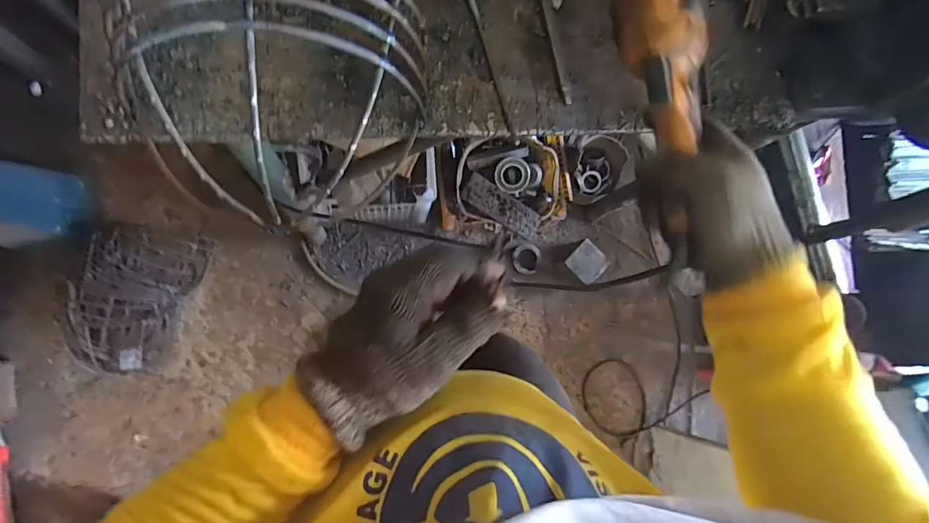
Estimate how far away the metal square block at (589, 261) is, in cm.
128.0
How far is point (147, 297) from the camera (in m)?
1.060
